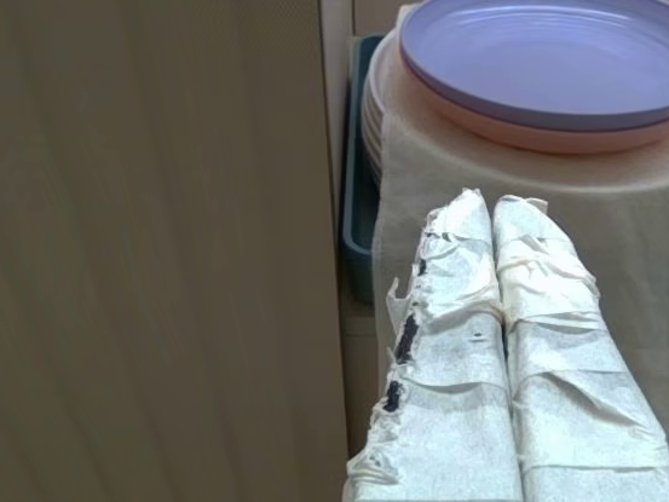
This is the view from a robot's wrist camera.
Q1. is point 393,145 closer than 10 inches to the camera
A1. No.

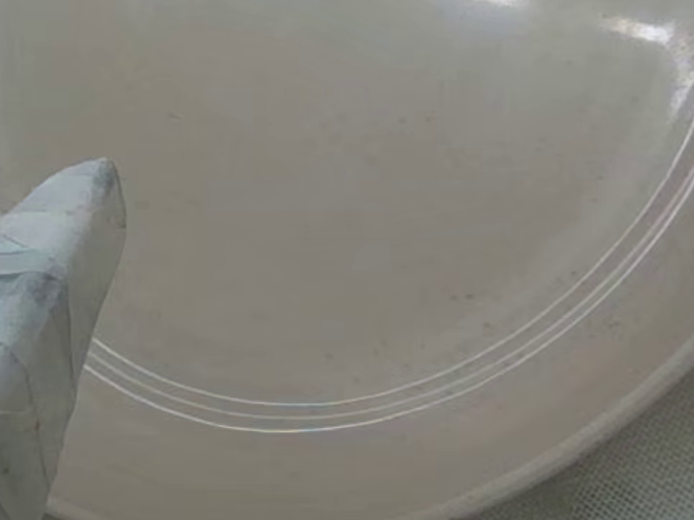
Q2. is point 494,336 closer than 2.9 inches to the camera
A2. No.

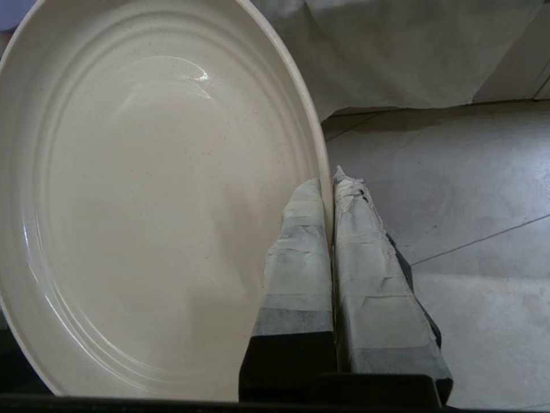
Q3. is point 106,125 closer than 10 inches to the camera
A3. Yes.

